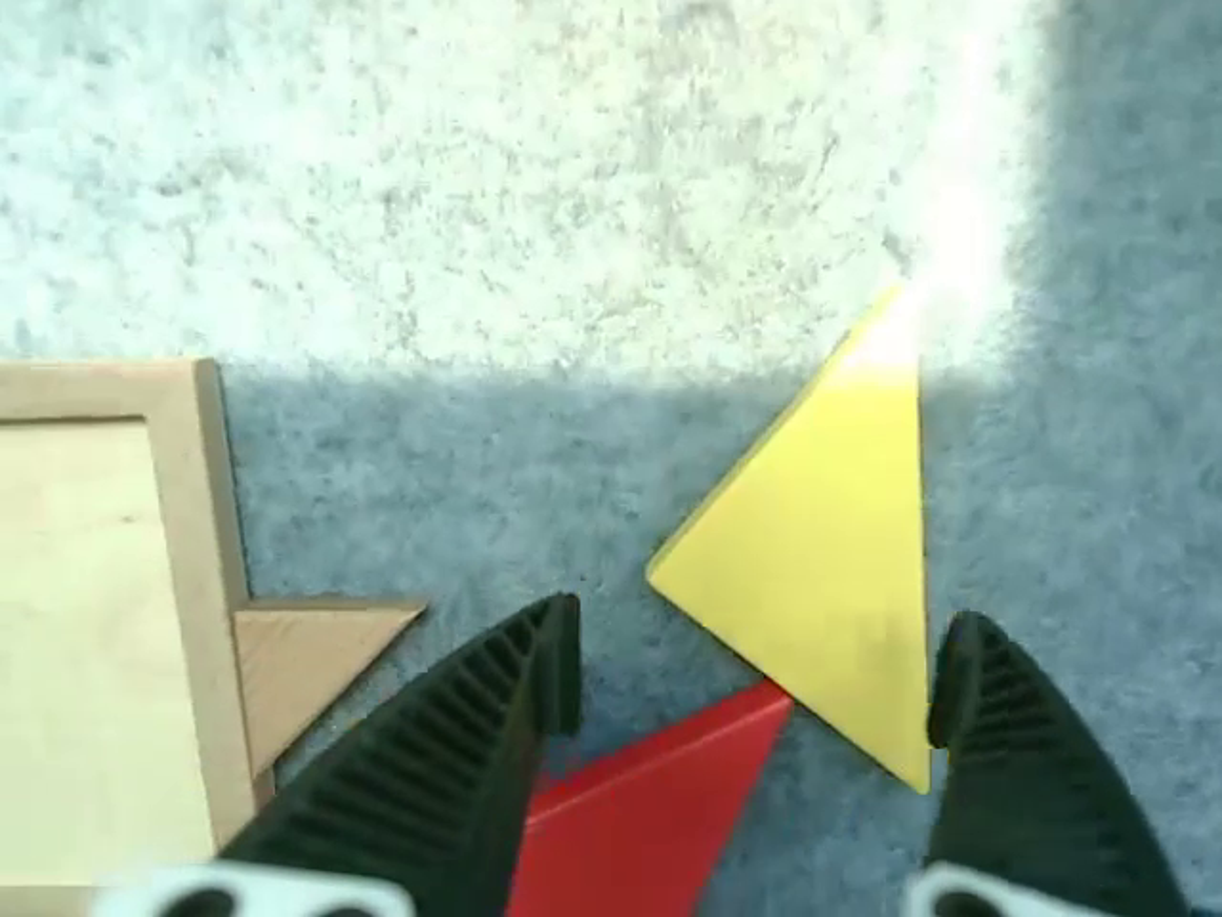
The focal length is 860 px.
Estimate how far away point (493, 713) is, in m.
0.10
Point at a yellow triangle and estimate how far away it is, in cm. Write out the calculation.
Location: (795, 562)
Endpoints: (658, 550), (920, 543)
Size in the image = √((920 - 658)² + (550 - 543)²) = 262 px
Physical size ≈ 4.6 cm
Distance from the camera = focal length · physical size / size in the image = 860 · 4.6 / 262 = 15.1 cm
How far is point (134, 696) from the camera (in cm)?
16.6
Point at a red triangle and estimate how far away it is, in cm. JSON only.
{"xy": [625, 839], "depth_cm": 15.5}
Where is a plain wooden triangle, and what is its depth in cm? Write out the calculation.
Location: (302, 650)
Endpoints: (252, 603), (340, 690)
Size in the image = √((340 - 252)² + (690 - 603)²) = 124 px
Physical size ≈ 2.2 cm
Distance from the camera = focal length · physical size / size in the image = 860 · 2.2 / 124 = 15.3 cm
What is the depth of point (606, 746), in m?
0.17
